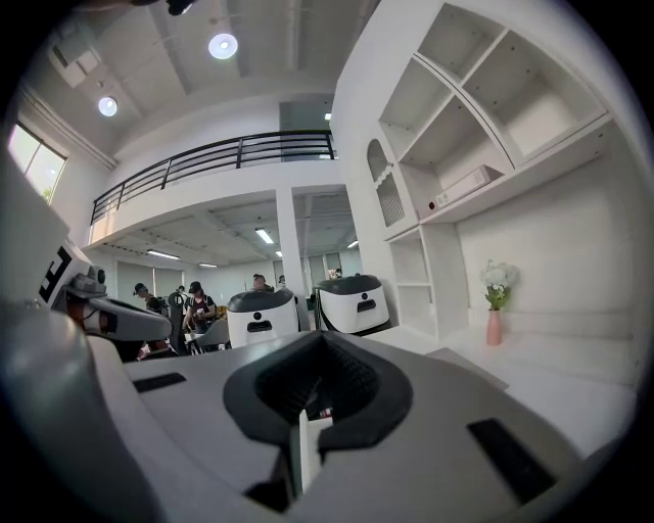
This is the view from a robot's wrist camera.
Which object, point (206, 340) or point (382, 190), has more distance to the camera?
point (206, 340)

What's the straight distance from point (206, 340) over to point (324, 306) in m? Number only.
1.44

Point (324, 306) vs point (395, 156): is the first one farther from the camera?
yep

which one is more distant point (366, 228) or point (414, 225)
point (366, 228)

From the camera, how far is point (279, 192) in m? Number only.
1.96

